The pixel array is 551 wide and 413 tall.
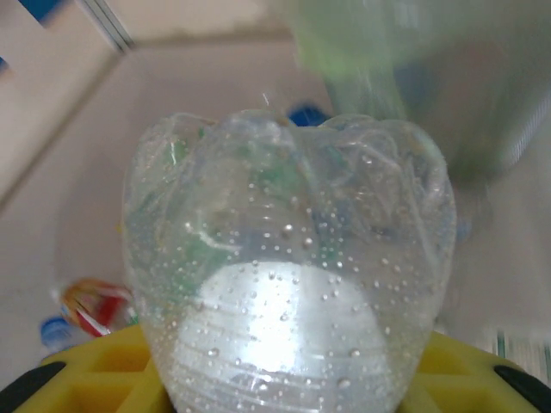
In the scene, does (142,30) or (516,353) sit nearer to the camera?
(516,353)

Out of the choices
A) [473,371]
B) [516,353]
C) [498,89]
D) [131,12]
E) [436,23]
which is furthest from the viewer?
[131,12]

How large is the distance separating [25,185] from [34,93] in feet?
0.647

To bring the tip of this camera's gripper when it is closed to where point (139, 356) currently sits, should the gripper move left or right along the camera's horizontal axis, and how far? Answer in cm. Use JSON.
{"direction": "left", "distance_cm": 2.9}

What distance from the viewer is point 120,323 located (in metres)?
0.359

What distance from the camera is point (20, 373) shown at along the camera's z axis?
1.398 ft

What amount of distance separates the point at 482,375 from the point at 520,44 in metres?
0.223

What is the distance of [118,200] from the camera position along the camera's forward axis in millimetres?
535

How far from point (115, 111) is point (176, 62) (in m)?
0.160

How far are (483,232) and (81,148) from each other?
0.668 meters

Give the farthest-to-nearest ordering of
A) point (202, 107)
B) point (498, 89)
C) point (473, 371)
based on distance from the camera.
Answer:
1. point (202, 107)
2. point (498, 89)
3. point (473, 371)

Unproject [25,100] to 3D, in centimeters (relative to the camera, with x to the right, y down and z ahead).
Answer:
(-49.9, -21.3, 67.2)

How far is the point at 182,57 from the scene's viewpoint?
698mm

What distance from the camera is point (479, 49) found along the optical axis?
0.208 meters

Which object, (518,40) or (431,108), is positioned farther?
(431,108)

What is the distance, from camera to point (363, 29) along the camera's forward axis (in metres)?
0.205

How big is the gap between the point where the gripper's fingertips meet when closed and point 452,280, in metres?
0.292

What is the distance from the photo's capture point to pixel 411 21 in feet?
0.617

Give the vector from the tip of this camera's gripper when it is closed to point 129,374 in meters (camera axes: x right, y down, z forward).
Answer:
(-0.027, -0.003, -0.034)

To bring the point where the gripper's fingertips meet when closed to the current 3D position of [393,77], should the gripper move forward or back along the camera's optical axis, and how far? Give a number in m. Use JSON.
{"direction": "forward", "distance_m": 0.153}

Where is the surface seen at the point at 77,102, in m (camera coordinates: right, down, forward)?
(-0.431, -0.228, 0.738)

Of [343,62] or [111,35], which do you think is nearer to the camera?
[343,62]

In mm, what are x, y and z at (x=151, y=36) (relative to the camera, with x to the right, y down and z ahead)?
(-288, -399, 788)

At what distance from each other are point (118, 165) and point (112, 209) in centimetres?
9.2

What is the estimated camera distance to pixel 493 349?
0.287 metres

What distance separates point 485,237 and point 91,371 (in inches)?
14.56

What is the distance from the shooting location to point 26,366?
428mm
